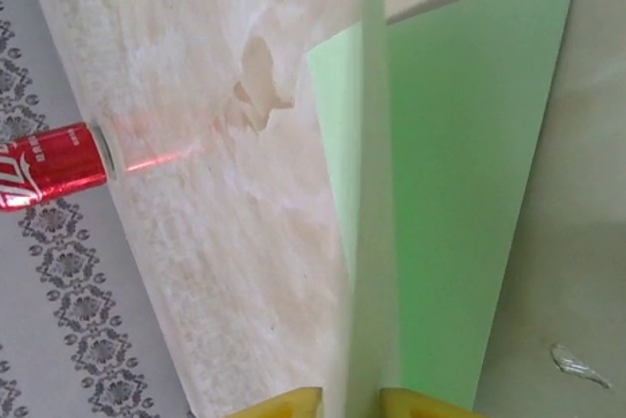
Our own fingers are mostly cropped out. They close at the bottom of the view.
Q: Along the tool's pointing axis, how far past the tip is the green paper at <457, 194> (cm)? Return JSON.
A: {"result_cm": 2.9}
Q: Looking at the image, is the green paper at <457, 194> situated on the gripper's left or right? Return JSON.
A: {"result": "right"}
